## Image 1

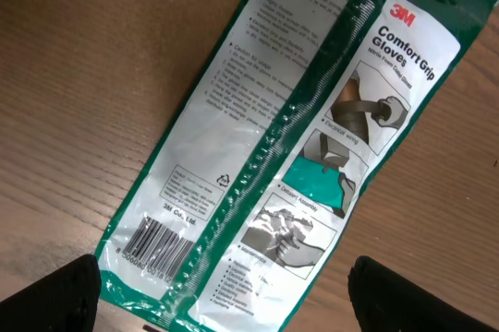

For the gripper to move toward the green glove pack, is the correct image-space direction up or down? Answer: Up
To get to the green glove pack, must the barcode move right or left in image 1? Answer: Right
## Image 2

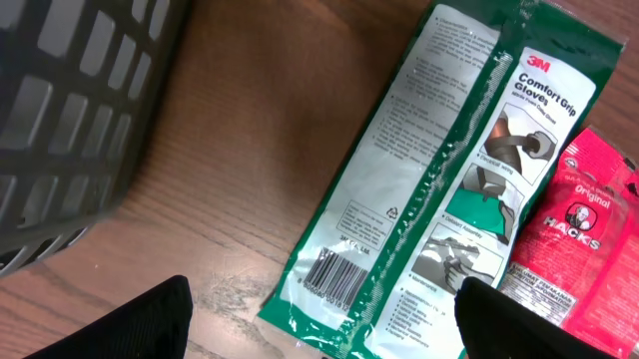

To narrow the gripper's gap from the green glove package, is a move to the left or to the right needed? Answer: Right
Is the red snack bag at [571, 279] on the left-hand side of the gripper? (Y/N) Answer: N
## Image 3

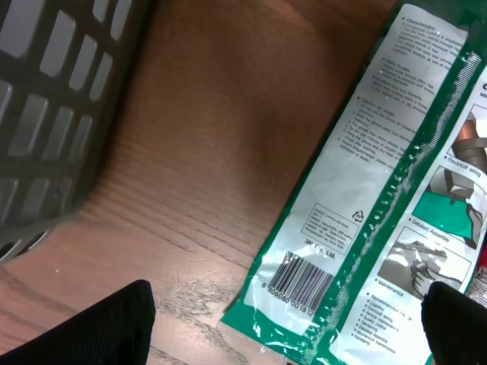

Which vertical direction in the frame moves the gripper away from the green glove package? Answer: Down
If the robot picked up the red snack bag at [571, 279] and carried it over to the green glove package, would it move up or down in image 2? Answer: Up
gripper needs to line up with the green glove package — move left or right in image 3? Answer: Right
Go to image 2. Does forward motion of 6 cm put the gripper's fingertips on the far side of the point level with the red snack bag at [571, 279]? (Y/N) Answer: N
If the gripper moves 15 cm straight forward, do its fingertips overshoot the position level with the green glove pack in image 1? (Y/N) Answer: Y
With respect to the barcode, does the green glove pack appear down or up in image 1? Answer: Up
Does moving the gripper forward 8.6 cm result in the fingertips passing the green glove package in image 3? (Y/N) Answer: N
